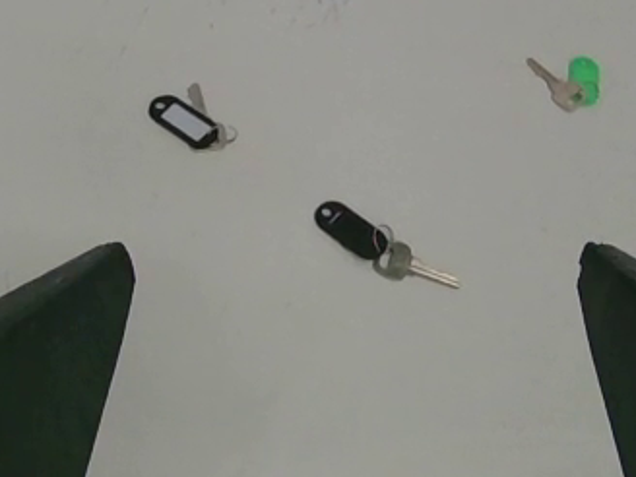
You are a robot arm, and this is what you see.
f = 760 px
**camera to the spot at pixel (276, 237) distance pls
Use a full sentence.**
The depth of the spot at pixel (276, 237) is 447 mm.

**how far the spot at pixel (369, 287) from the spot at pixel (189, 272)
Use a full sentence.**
The direct distance between the spot at pixel (369, 287) and the spot at pixel (189, 272) works out to 102 mm.

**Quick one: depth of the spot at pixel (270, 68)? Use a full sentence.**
The range from the camera to the spot at pixel (270, 68) is 507 mm.

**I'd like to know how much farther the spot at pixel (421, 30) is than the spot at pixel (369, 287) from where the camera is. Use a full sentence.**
The camera's distance to the spot at pixel (421, 30) is greater than its distance to the spot at pixel (369, 287) by 107 mm.

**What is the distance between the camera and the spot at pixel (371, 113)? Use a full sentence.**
Seen from the camera, the spot at pixel (371, 113) lies at a depth of 504 mm.

